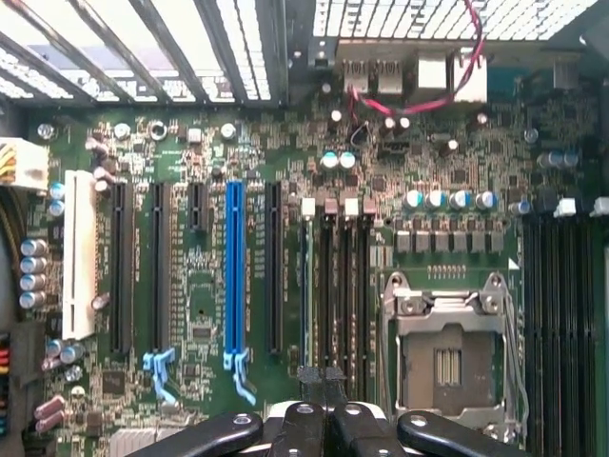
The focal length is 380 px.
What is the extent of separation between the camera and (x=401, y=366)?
0.203 metres

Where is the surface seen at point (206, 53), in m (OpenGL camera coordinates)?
(-0.040, 0.073, -0.152)

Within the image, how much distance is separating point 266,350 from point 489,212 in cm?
14.5

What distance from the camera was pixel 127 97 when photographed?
7.78 inches

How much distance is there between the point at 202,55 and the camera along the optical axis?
154 millimetres

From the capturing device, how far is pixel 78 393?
0.660 ft

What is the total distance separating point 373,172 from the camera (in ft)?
0.686

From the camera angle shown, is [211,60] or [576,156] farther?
[576,156]

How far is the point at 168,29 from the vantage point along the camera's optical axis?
0.133 meters

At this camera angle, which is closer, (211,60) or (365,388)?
(211,60)

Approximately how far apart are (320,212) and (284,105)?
0.063 m

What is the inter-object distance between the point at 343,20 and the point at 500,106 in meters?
0.110

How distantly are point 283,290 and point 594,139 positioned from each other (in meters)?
0.198

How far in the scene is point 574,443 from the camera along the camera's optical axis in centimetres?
20.3

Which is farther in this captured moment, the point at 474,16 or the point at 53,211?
the point at 53,211

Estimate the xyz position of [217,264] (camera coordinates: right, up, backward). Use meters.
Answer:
(-0.047, -0.017, -0.206)

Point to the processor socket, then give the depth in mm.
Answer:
(447, 357), 205 mm

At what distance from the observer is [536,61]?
19.0 cm
